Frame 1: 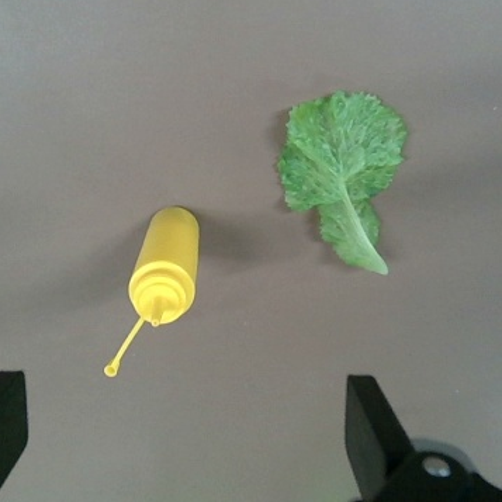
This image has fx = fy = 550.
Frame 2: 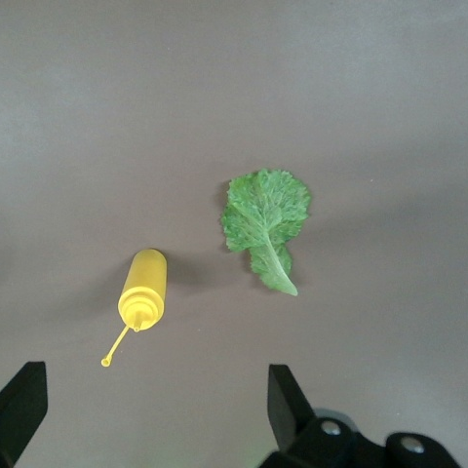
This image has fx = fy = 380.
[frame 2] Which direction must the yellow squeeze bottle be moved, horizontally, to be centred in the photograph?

right

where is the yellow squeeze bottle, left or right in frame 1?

left

